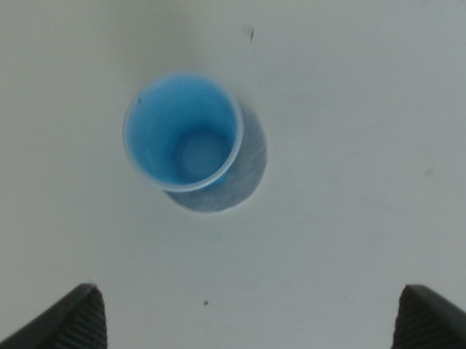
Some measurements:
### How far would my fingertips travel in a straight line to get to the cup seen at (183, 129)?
roughly 0.258m

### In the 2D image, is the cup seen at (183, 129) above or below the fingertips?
above

